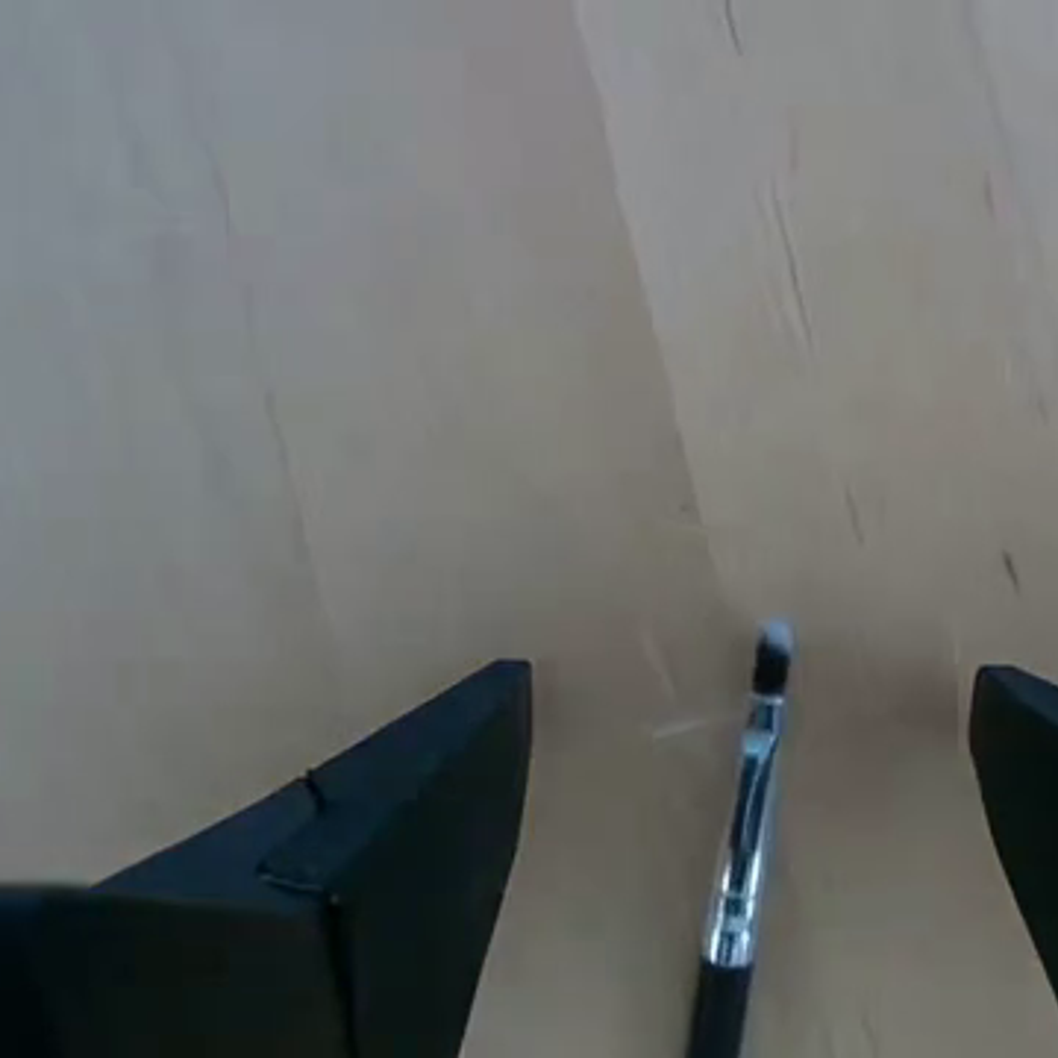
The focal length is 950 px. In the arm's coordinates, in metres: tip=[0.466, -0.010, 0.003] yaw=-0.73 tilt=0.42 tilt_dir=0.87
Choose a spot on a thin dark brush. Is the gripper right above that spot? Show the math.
Thin dark brush: at (736, 865)
Spot straight below the gripper: (747, 701)
Offset right in the picture ≈ -0.002 m
Offset up in the picture ≈ -0.019 m
Picture right, in the arm's axes = (cos(yaw), sin(yaw)) = (cos(-0.73), sin(-0.73)) = (0.745, -0.667)
Picture up, in the arm's axes = (-sin(yaw), cos(yaw)) = (0.667, 0.745)
Move = offset right × picture right + offset up × picture up = -0.002 × (0.745, -0.667) + (-0.019) × (0.667, 0.745) = (-0.014, -0.013) m
Target = tip + move = (0.466, -0.010) + (-0.014, -0.013) = (0.452, -0.023) m
Distance to move = √((-0.014)² + (-0.013)²) = 0.019 m
Lined up (within 0.02 m)? 0.019 < 0.02, so yes
